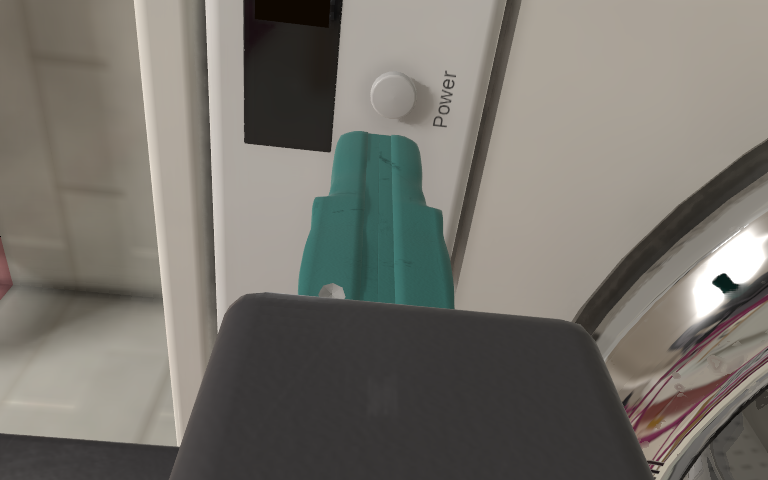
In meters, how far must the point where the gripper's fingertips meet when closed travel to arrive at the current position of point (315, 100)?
0.059

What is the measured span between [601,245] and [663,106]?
61 millimetres

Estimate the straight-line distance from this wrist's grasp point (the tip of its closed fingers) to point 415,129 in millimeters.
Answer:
59

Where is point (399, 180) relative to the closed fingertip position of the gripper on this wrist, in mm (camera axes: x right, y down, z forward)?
(6, 8, -27)

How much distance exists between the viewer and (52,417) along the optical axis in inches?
31.37

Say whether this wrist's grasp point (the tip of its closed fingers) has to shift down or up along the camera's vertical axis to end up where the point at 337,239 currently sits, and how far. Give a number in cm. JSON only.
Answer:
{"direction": "down", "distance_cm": 2.1}

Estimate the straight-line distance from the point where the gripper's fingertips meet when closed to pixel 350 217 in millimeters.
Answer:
47

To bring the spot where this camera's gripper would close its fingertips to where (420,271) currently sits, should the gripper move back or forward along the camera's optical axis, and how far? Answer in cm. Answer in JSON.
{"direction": "back", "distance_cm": 5.7}

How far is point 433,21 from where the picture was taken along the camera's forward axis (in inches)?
7.93

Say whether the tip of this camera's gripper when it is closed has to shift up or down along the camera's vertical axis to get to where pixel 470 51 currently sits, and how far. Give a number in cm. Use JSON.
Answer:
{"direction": "up", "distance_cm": 4.2}

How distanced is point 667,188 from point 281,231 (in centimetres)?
15.2

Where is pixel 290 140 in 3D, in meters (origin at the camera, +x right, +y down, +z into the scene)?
(-0.034, -0.036, 0.223)

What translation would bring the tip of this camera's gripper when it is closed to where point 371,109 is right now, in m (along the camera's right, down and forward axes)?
(-0.002, -0.025, 0.050)

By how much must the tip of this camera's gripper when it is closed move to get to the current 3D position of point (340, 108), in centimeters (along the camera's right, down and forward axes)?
(-1.3, -2.5, 5.0)

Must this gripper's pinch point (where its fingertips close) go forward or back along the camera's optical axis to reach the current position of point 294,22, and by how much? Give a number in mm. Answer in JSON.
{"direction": "forward", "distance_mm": 33}

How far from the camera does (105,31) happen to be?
2.566ft

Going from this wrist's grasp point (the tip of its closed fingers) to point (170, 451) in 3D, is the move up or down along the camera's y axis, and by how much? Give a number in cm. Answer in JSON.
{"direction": "down", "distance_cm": 4.3}

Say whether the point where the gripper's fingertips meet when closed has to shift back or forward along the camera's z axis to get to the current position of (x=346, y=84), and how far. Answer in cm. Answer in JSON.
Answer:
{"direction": "forward", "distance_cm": 4.5}

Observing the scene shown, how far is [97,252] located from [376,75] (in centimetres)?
88.2

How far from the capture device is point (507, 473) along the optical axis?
3.8 centimetres
